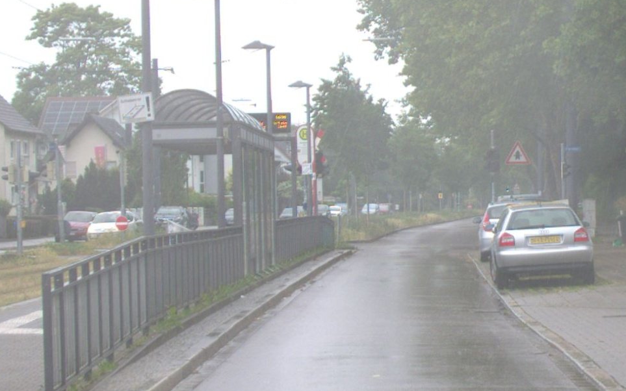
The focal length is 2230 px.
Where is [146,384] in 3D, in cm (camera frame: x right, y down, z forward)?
(-126, 143, 1697)

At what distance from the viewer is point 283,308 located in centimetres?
3020

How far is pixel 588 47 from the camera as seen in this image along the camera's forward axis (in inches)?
2265

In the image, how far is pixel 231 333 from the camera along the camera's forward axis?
23387mm

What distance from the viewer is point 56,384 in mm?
17064

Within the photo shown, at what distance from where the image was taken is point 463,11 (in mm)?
63570

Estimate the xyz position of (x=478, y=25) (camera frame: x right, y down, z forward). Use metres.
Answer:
(4.50, -4.59, 60.50)

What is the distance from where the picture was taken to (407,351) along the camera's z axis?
2136cm

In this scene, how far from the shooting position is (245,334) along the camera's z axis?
24.3m

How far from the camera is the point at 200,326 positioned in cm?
2403

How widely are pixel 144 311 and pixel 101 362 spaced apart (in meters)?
2.84

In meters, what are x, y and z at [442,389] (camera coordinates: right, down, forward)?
(1.05, 1.56, 18.02)

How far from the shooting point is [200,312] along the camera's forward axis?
23901 mm
